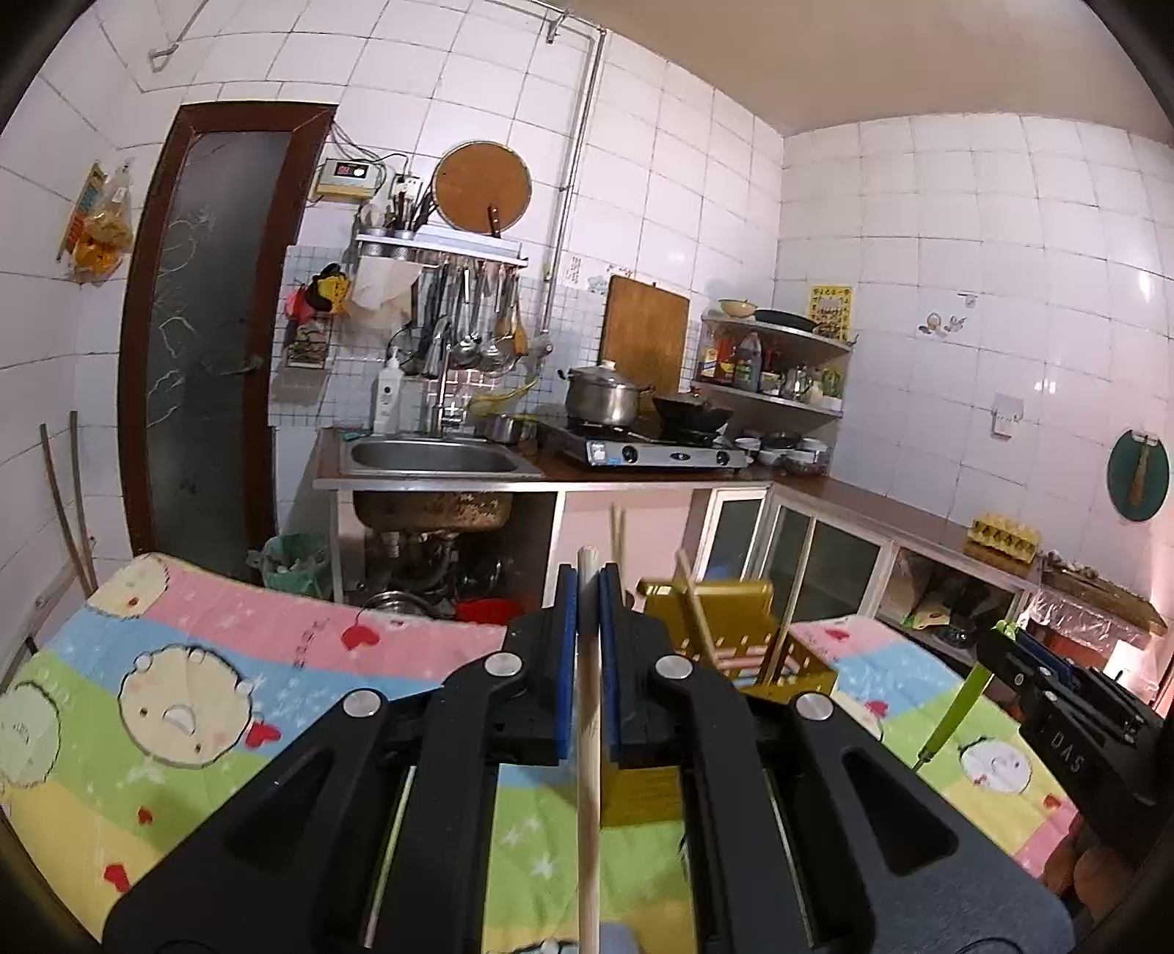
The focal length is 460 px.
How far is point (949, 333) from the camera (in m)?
1.432
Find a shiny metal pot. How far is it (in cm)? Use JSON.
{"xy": [602, 393], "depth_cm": 139.5}
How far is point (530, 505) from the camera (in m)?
1.296
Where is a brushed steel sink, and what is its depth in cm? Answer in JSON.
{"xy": [434, 457], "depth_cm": 123.0}
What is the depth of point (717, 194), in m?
1.905
